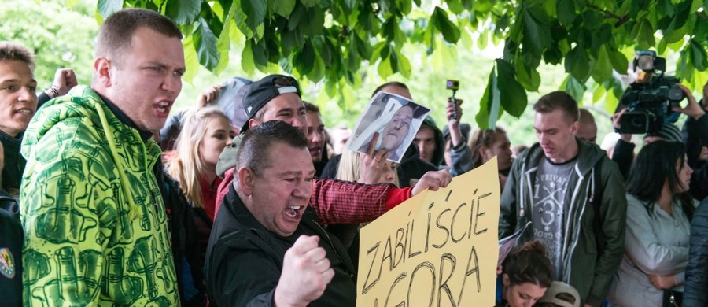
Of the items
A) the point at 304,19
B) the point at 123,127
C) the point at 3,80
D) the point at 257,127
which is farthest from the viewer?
the point at 304,19

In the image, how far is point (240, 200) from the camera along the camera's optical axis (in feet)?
9.67

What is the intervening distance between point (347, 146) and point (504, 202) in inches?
104

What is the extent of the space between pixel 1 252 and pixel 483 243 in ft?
5.23

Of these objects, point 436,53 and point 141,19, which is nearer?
point 141,19

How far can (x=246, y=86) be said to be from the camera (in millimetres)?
5312

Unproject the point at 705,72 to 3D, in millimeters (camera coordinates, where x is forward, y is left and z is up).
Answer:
(6895, -2795, 648)

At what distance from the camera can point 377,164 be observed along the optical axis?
380cm

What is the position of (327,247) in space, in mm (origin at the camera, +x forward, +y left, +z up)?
(3092, 94, -335)

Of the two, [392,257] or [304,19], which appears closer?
[392,257]

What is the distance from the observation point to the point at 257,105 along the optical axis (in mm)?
3865

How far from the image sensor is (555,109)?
5750 millimetres

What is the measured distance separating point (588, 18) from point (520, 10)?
20.7 inches

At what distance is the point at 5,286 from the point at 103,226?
30cm

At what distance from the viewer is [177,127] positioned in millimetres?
5984

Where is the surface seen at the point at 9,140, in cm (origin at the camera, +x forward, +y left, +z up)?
(359, 143, 5)

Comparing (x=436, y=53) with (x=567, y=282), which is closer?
(x=567, y=282)

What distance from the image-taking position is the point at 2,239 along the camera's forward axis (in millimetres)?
2359

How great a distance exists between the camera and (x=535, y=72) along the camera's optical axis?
504 centimetres

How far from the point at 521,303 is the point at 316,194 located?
5.69 feet

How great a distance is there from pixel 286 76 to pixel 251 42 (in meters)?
0.94

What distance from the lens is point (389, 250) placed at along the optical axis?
287 centimetres

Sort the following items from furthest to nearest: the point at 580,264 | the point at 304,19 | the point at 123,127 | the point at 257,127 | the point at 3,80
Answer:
the point at 580,264 > the point at 304,19 > the point at 3,80 > the point at 257,127 > the point at 123,127
